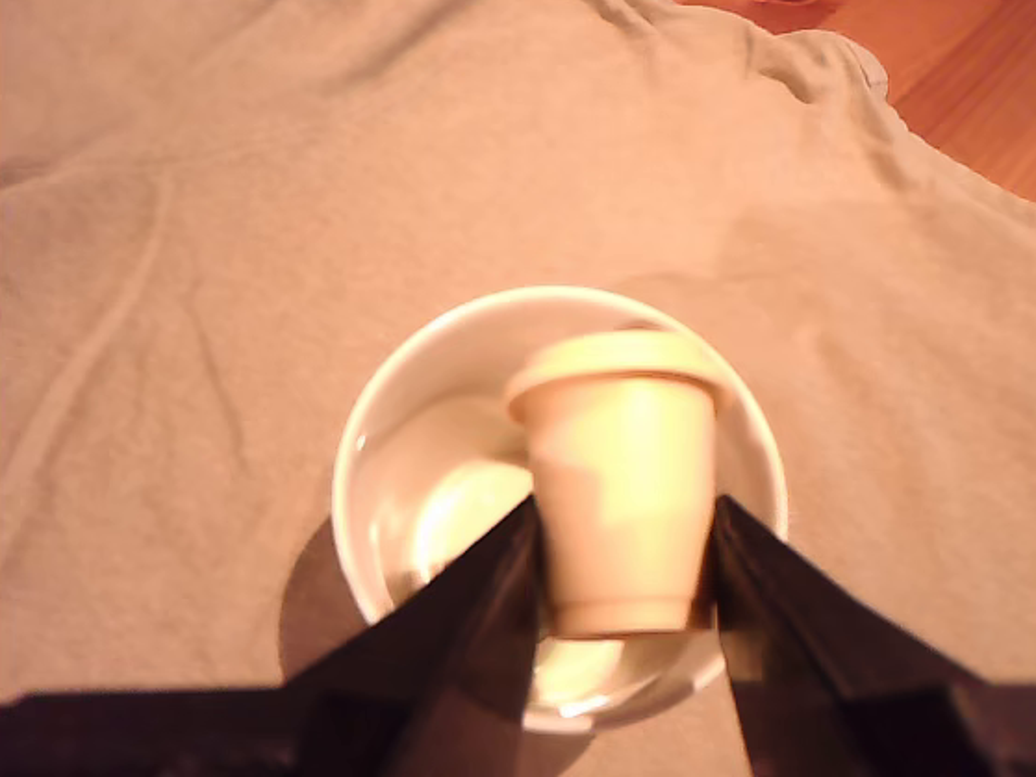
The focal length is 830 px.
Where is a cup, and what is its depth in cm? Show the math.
Location: (614, 407)
Edge pixels: (610, 331), (640, 632)
Apparent size = sqrt((640 - 610)^2 + (632 - 331)^2) = 302 px
Actual size ≈ 4.1 cm
Depth = focal length * actual size / apparent size = 830 * 4.1 / 302 = 11.3 cm
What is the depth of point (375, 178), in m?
0.267
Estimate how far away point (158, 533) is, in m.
0.207
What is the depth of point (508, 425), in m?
0.207
